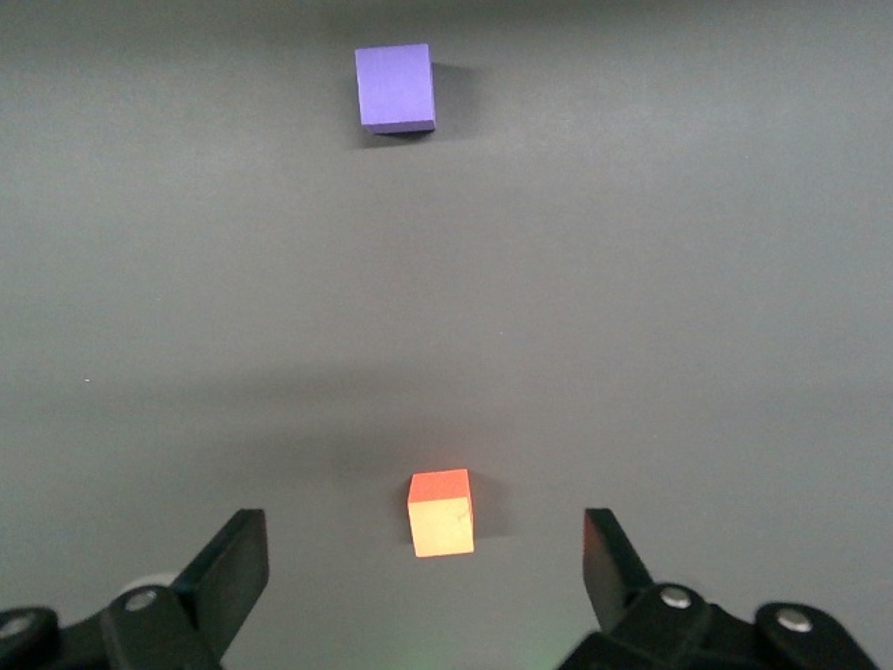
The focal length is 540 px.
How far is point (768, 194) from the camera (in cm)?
51.3
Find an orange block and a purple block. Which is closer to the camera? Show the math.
Orange block: pixel (443, 514), depth ≈ 53.1 cm
Purple block: pixel (396, 87), depth ≈ 44.5 cm
Depths: 44.5 < 53.1
Closer: purple block
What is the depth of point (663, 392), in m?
0.559
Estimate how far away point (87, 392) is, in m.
0.571
